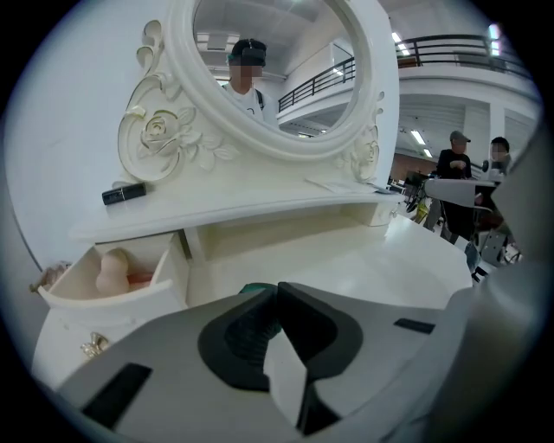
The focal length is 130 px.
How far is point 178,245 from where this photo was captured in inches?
5.37

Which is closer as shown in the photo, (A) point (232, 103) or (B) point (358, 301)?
(B) point (358, 301)

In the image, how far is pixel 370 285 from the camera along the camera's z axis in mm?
150

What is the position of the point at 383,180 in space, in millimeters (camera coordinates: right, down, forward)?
(529, -189, 517)

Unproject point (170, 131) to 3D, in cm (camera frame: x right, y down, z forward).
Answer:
(-15.6, -13.0, 13.9)

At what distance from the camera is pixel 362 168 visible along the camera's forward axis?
34.1 centimetres

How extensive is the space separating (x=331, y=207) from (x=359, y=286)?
0.824ft

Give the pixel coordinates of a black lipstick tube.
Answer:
(124, 193)

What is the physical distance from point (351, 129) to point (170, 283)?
420 millimetres

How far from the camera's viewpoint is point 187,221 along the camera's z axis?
4.34 inches

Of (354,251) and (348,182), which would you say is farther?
(348,182)

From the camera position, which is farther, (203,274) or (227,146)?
(227,146)

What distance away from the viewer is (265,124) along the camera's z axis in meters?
0.20

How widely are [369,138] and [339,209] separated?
24.1 cm

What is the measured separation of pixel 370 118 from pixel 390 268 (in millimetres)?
397

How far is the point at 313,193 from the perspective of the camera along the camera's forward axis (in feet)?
0.67

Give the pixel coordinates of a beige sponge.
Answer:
(111,271)

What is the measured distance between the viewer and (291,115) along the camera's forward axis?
4.37 meters

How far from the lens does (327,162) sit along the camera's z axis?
0.29 metres
